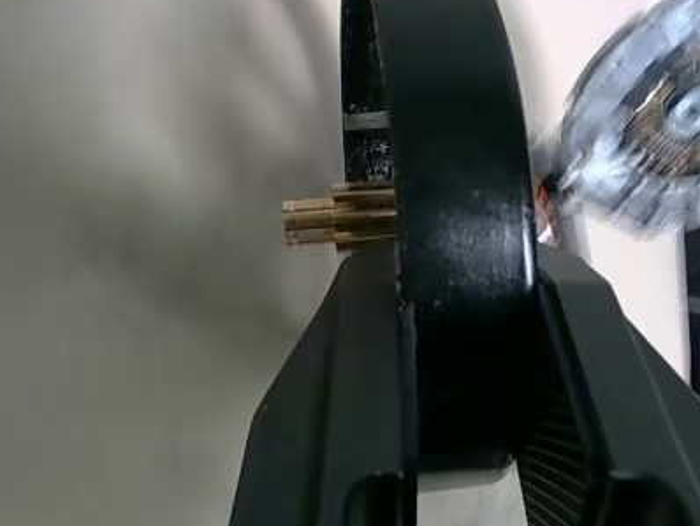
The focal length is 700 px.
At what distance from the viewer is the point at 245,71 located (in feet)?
0.42

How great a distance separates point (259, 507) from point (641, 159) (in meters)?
0.17

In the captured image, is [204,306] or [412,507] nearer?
[412,507]

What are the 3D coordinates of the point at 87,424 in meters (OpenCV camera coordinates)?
(-0.035, 0.021, 0.095)

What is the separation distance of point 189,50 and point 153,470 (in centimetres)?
6.7

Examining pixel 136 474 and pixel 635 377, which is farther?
pixel 136 474

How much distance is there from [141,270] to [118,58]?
0.03m

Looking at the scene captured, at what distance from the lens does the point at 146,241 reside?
10.6 centimetres

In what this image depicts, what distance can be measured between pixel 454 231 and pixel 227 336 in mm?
58

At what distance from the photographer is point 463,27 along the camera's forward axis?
80 mm

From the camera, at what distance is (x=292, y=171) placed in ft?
0.46

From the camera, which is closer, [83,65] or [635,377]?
[635,377]

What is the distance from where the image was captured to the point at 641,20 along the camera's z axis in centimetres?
17.1

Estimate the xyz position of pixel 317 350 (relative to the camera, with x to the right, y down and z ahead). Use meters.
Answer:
(-0.003, 0.009, 0.070)

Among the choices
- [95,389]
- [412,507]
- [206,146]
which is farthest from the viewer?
[206,146]

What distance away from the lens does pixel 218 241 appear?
0.392 feet

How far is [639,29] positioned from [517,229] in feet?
0.41

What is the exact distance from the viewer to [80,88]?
0.320 ft

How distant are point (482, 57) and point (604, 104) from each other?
121mm

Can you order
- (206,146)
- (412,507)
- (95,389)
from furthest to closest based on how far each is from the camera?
(206,146) → (95,389) → (412,507)

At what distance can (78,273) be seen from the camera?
96 mm

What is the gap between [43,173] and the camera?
0.09 meters

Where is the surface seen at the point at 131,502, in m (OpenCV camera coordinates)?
(-0.030, 0.033, 0.100)
